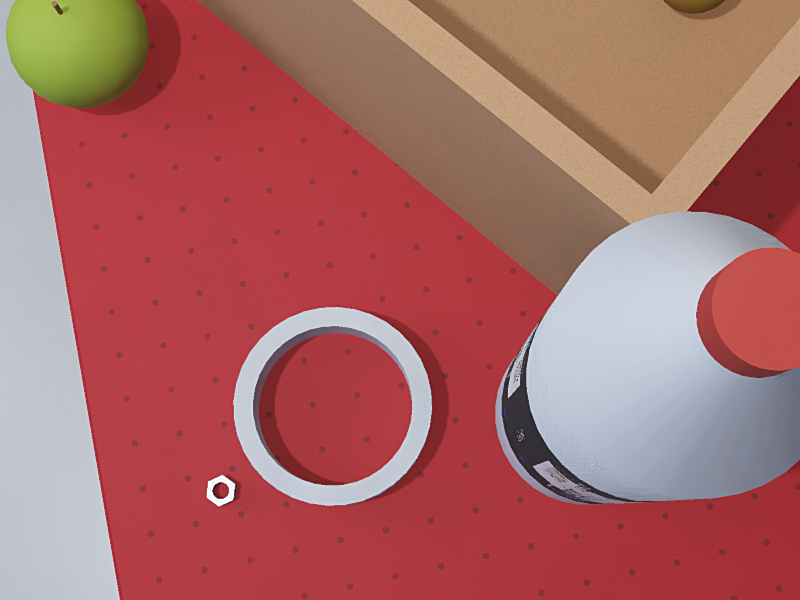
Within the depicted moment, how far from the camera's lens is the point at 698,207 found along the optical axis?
2.012ft

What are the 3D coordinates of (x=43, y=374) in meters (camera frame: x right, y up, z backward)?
(-0.369, -0.077, -1.246)

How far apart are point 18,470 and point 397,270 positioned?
756 millimetres

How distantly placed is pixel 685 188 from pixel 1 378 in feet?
3.167

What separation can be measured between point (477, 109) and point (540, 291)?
0.171m

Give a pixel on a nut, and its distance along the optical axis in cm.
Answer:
[212, 487], 58.3 cm

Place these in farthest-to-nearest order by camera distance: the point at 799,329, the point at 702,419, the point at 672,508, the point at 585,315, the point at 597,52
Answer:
the point at 597,52 → the point at 672,508 → the point at 585,315 → the point at 702,419 → the point at 799,329

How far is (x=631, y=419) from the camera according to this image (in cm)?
34.2

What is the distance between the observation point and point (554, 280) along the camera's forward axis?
1.917 ft

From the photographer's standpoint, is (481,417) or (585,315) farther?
(481,417)

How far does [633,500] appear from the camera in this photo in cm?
43.7

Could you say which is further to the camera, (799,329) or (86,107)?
(86,107)

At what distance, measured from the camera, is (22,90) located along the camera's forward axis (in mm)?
1301

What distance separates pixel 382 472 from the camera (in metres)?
0.567

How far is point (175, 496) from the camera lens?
0.589m

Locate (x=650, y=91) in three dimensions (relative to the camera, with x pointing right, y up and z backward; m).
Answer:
(0.129, 0.108, -0.621)

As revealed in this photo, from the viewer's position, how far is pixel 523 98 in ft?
1.463

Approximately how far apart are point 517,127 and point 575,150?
23 mm
